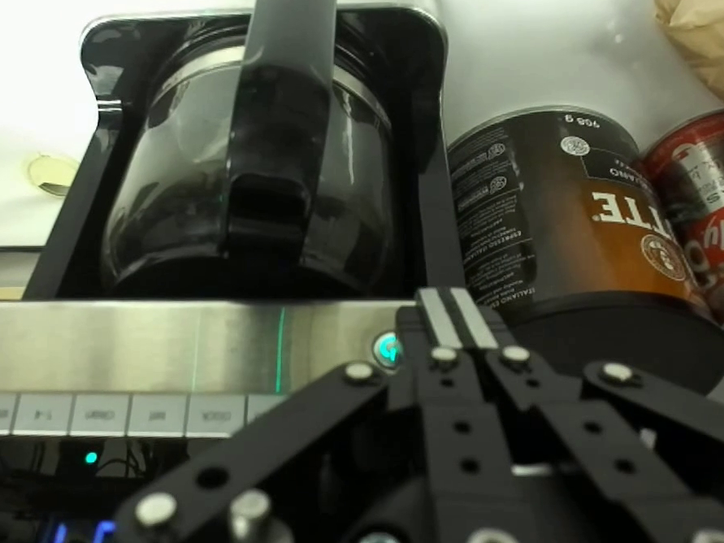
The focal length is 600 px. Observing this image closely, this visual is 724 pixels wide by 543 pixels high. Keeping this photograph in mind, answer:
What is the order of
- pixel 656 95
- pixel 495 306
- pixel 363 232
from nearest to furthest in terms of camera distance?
1. pixel 363 232
2. pixel 495 306
3. pixel 656 95

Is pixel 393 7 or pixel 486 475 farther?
pixel 393 7

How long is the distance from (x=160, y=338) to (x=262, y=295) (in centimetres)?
5.5

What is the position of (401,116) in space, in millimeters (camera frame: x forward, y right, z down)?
(355, 23, -92)

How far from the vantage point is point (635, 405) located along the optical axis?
115mm

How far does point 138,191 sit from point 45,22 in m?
0.356

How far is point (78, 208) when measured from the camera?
308 mm

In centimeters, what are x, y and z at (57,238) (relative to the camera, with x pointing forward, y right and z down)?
(29.4, -15.4, -1.7)

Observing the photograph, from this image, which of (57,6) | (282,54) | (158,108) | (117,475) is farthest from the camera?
(57,6)

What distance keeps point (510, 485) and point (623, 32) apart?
1.181ft

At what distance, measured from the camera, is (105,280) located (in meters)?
0.268

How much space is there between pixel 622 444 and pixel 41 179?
702 mm

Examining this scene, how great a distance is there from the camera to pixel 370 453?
0.123 metres

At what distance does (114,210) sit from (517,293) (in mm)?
215

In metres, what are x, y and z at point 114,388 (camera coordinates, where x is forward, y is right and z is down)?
(0.173, -0.073, 0.034)

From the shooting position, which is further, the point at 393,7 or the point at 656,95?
the point at 656,95

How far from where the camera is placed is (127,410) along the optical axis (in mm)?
167

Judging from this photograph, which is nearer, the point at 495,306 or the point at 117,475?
the point at 117,475

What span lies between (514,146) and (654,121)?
4.28 inches

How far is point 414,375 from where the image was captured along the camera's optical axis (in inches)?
5.10

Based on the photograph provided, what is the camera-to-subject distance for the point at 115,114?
0.352 m

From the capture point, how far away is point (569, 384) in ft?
0.404

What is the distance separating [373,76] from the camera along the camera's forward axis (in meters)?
0.340
